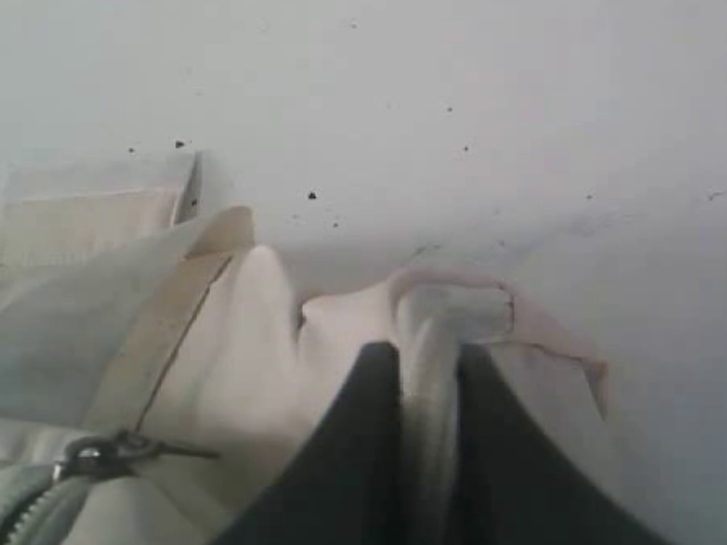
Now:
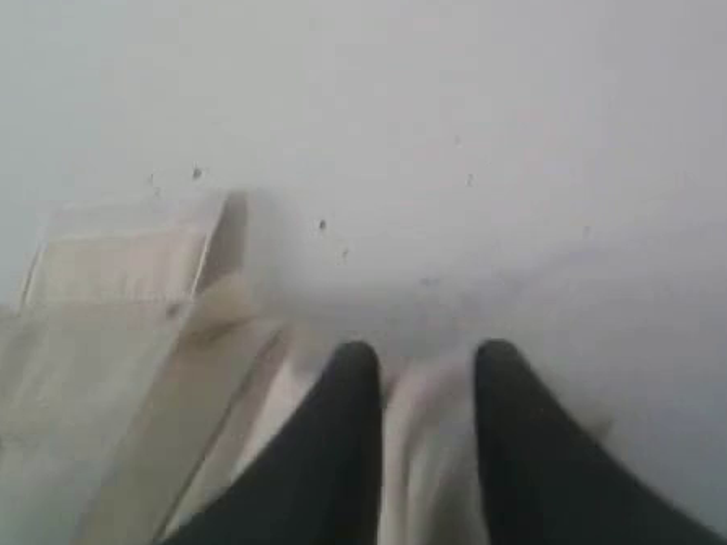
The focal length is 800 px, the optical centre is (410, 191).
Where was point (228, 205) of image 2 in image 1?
[200, 162]
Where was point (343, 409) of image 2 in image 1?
on the gripper
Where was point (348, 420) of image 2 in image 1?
on the gripper
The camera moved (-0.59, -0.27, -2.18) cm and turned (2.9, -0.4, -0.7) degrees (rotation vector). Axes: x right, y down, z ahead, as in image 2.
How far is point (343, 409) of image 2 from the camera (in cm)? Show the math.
Same point in image 1: it moves with the camera, so can't triangulate
Depth by eye ≈ 9.7 cm
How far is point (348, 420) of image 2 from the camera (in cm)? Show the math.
Same point in image 1: it moves with the camera, so can't triangulate
Depth by eye ≈ 9.4 cm
